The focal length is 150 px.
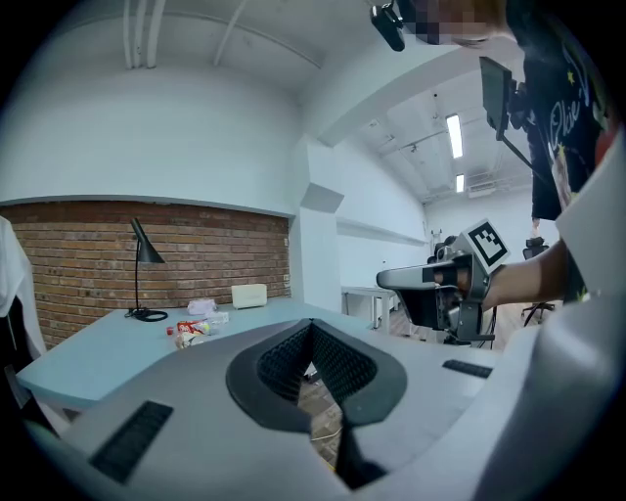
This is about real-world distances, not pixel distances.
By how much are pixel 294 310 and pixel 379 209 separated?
2.013 m

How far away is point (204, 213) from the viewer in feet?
2.834

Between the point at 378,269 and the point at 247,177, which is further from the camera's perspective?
the point at 378,269

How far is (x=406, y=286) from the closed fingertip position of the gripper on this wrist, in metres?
0.131

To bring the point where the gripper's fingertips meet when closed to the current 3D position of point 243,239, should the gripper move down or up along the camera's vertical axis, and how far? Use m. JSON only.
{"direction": "up", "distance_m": 0.108}

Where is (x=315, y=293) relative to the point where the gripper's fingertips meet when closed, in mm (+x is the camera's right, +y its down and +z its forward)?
(28, 309, 1010)

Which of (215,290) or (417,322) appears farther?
(215,290)

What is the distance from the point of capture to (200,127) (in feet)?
2.379

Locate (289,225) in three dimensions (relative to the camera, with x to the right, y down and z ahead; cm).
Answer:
(-18.7, -18.2, 125.0)

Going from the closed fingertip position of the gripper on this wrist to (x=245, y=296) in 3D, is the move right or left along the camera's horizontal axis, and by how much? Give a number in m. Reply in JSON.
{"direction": "left", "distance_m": 0.385}

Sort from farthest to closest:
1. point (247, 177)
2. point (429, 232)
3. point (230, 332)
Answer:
point (429, 232) → point (247, 177) → point (230, 332)

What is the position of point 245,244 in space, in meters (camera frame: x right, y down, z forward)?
(-0.474, -0.019, 1.028)

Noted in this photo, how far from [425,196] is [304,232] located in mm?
5191

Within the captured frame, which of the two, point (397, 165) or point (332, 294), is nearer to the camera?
point (332, 294)

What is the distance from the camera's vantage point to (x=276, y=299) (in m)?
1.029

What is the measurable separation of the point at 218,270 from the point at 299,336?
100.8cm

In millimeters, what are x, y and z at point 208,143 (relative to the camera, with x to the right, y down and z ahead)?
(-704, -716, 773)

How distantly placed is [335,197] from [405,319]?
216.5 cm

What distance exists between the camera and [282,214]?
3.727ft

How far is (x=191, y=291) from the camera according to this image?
762mm

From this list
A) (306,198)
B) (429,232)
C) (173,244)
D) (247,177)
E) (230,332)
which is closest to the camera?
(230,332)

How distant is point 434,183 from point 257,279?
529.7cm

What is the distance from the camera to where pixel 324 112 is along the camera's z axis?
1079 mm

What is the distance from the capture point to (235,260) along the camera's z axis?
3.174ft

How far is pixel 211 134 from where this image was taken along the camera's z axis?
783mm

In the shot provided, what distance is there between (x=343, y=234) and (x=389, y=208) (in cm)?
135.4

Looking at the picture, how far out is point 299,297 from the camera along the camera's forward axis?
1.099 meters
